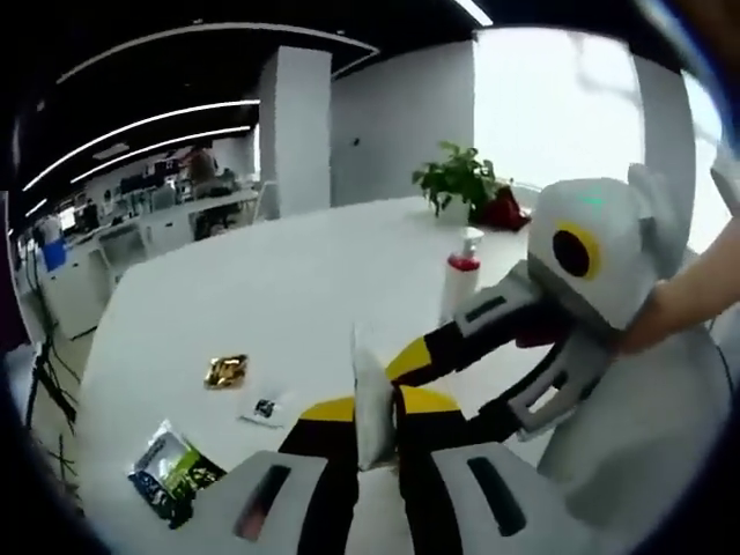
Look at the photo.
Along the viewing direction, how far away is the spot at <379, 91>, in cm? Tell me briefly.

From the lens, the spot at <379, 91> is about 260.3 cm away.

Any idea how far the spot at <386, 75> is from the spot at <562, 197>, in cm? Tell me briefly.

A string stretched from the spot at <386, 75> to the spot at <562, 197> would measure 354.3 cm.

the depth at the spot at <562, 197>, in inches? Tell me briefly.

The distance between the lens and the spot at <562, 197> is 3.1 in.

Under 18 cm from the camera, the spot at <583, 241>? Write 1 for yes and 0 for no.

1

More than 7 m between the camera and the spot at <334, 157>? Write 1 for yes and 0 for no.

0

